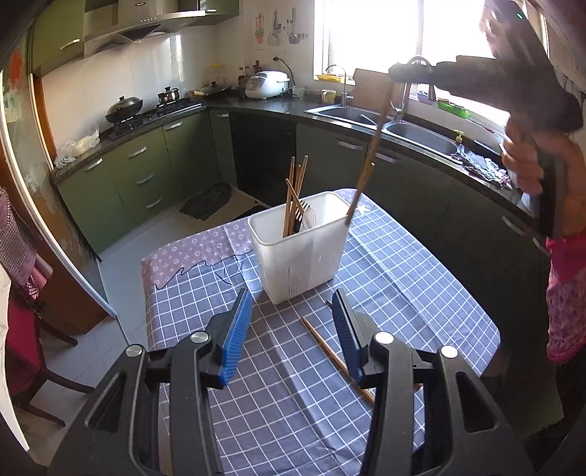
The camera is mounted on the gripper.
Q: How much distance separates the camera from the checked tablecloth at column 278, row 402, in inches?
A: 10.2 inches
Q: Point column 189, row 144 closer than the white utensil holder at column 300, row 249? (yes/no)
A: no
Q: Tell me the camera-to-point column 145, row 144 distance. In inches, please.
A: 48.1 inches
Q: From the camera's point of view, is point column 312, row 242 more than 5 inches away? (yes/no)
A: yes
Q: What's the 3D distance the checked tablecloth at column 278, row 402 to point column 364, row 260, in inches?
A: 12.4 inches
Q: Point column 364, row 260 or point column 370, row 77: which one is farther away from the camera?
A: point column 370, row 77
